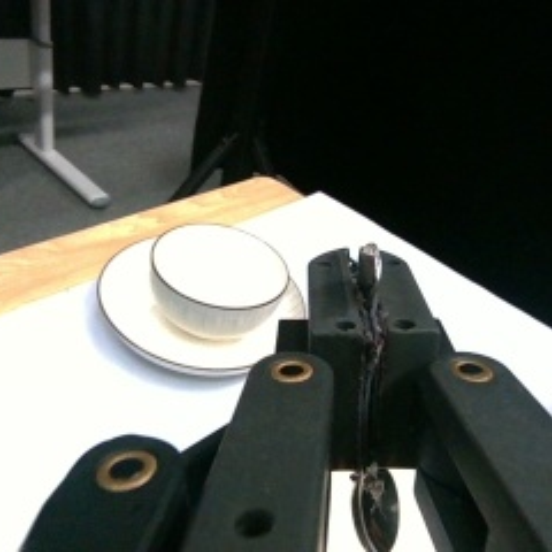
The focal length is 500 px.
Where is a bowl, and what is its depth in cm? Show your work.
Position in the image: (219, 272)
Edge pixels: (152, 281), (288, 281)
Apparent span = 288 - 152 = 136 px
Physical span: about 11.3 cm
Depth = focal length * physical span / apparent span = 500 * 11.3 / 136 = 41.5 cm
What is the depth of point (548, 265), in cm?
118.5
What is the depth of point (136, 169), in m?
1.94
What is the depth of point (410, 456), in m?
0.09
